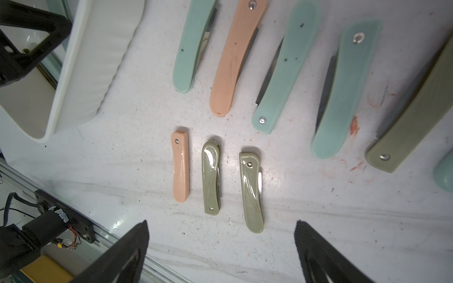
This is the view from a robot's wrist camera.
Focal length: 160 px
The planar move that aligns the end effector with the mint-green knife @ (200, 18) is 0.018 m to the left and 0.116 m up.
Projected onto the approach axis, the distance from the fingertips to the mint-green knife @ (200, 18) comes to 0.104 m.
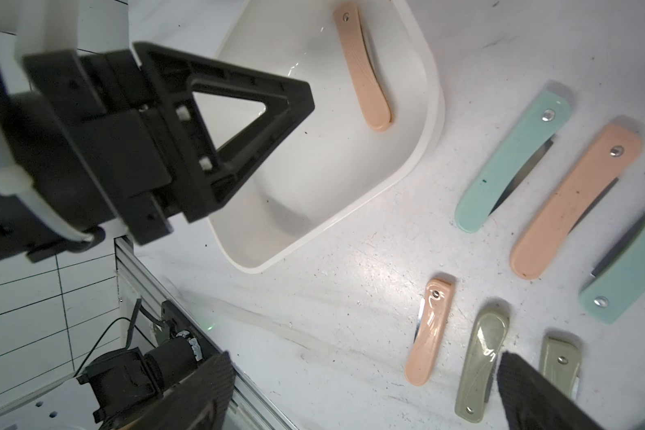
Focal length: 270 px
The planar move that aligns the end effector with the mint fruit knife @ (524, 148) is 0.103 m to the right and 0.045 m up.
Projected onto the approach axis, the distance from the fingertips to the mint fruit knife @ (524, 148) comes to 0.114 m.
